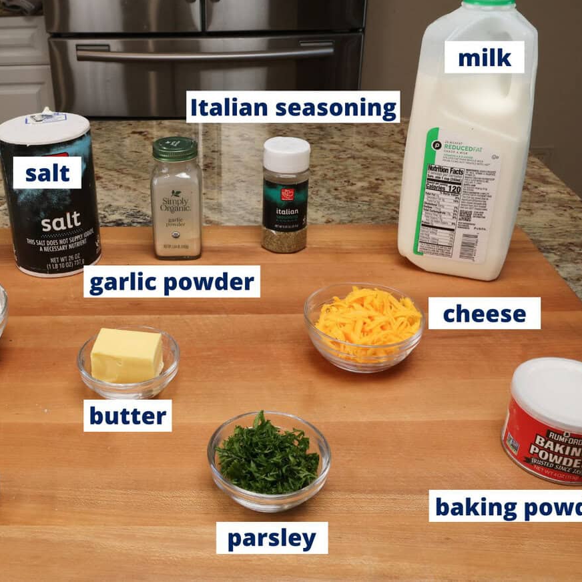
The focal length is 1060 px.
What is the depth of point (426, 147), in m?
0.829
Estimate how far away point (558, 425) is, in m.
0.647
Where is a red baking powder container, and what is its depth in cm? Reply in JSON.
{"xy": [564, 419], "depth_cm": 64.6}
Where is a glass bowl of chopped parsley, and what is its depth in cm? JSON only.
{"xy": [268, 459], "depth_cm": 65.0}
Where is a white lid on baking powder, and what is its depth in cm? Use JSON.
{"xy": [572, 395], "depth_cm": 66.6}
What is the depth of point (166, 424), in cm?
71.4
